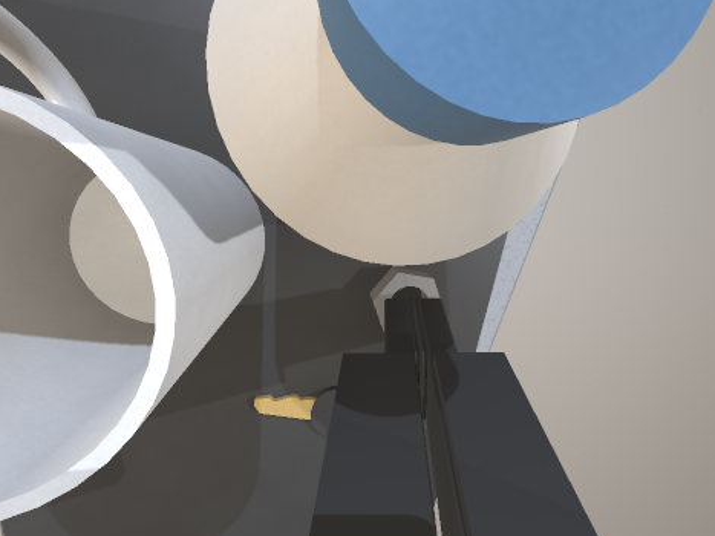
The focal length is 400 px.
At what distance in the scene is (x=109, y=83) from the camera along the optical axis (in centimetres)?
15.1

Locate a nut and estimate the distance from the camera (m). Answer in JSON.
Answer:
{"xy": [398, 281], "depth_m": 0.158}

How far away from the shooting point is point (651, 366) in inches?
44.80

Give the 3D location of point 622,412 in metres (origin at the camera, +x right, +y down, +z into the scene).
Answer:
(0.789, 0.425, 1.157)

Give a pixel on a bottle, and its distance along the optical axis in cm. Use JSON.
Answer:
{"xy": [449, 40], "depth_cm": 2.5}

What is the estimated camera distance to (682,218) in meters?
1.06

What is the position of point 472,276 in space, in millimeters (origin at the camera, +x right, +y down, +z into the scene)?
(52, 3, 175)

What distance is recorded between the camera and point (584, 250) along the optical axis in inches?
41.58

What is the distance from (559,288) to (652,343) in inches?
13.94

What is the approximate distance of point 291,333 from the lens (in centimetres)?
17.3

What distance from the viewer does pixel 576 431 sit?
1155mm

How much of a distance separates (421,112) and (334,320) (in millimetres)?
147

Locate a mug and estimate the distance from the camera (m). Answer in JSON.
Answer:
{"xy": [42, 273], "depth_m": 0.141}

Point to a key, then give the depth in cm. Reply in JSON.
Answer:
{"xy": [302, 408], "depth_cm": 17.6}

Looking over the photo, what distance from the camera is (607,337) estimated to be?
3.640 feet

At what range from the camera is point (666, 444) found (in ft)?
3.90
